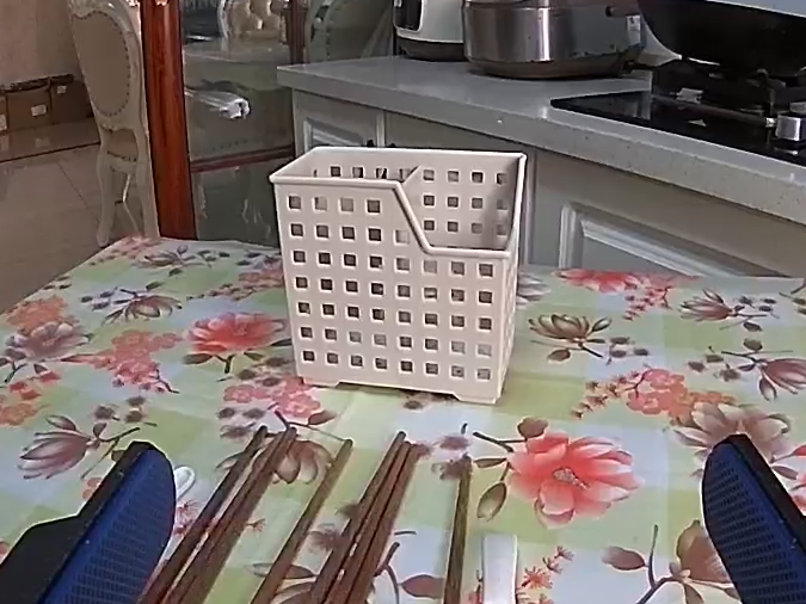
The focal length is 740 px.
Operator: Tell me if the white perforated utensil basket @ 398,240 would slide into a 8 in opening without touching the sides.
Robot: yes
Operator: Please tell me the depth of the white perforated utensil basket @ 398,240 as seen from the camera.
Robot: approximately 0.444 m
